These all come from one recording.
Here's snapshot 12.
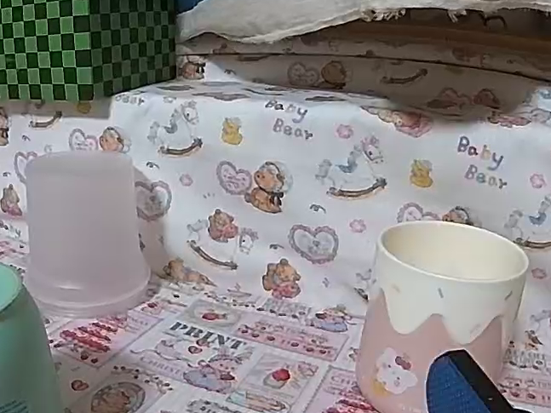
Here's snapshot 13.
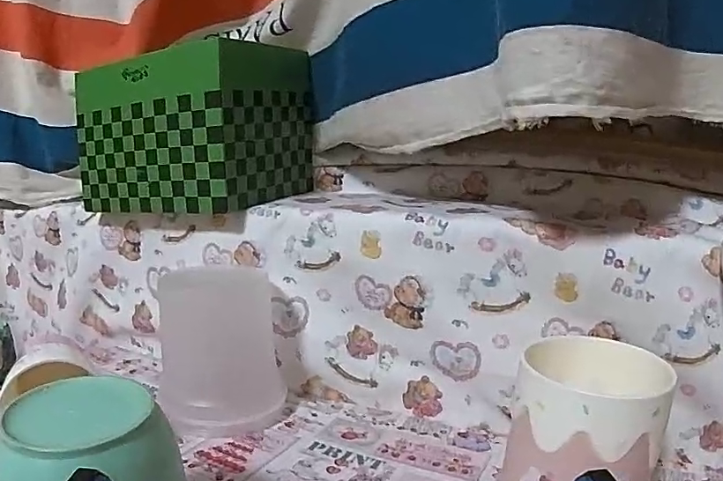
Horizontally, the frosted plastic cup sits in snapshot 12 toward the left.
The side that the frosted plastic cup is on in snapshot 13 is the left.
